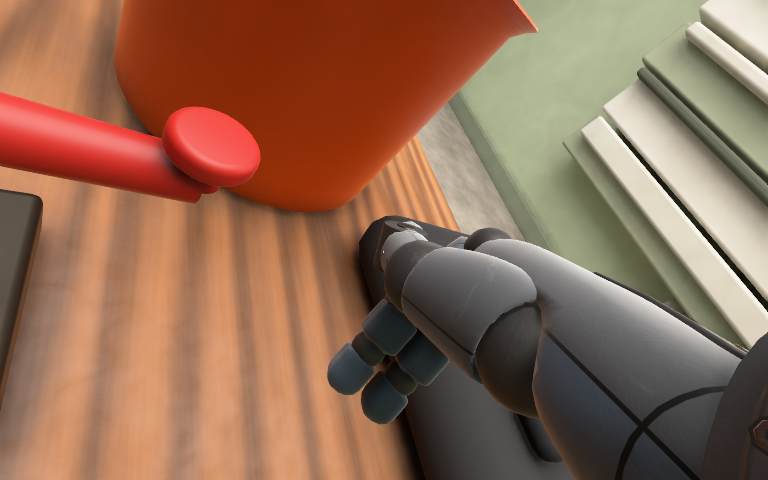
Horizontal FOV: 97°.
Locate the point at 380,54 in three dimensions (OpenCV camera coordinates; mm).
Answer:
(-3, -146, 271)

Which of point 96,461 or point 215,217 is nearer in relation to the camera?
point 96,461

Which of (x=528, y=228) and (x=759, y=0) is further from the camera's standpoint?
(x=528, y=228)

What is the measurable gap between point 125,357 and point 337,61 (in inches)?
10.52

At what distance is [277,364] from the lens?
0.306 metres

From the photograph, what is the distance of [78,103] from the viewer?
319 mm

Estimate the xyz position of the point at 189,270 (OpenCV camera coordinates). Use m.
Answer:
(-0.171, 0.027, 0.301)

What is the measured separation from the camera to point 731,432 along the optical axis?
0.122ft

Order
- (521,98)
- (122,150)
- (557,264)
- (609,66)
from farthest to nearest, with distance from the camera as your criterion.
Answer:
(521,98)
(609,66)
(122,150)
(557,264)

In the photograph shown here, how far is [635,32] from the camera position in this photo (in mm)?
2772

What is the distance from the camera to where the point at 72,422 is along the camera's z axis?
0.207m

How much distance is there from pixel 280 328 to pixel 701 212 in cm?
269.8

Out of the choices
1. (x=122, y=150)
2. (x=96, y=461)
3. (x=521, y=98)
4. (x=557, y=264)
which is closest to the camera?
(x=557, y=264)

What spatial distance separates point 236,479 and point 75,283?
7.10 inches

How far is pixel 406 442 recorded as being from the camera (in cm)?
34.7

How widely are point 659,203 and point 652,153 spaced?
35.9 centimetres

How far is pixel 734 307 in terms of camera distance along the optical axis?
6.254 feet

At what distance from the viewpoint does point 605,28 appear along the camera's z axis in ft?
9.654

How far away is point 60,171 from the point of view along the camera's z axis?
11.9 centimetres

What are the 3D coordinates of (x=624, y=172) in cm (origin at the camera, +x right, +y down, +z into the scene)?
(166.4, -46.7, 237.6)

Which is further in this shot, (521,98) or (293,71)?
(521,98)

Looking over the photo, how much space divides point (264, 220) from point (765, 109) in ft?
9.259
